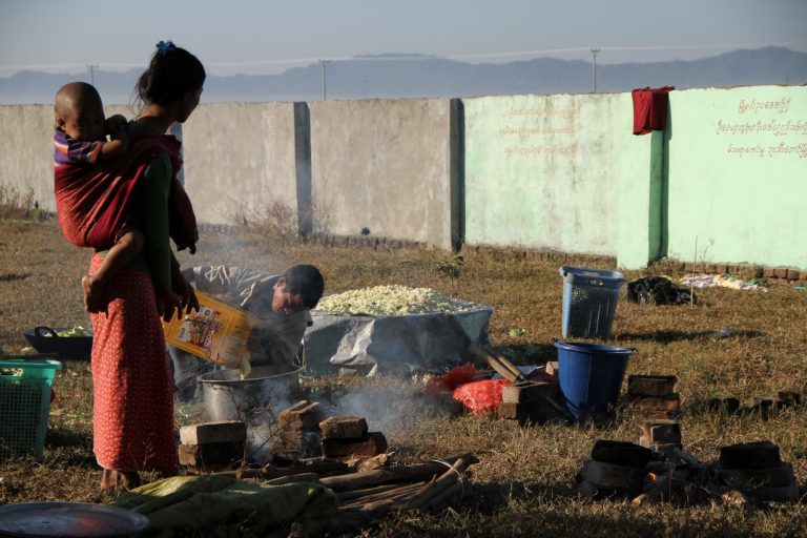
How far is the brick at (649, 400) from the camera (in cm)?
1256.6
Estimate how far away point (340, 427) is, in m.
10.600
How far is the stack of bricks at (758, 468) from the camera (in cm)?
956.3
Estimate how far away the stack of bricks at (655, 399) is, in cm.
1257.4
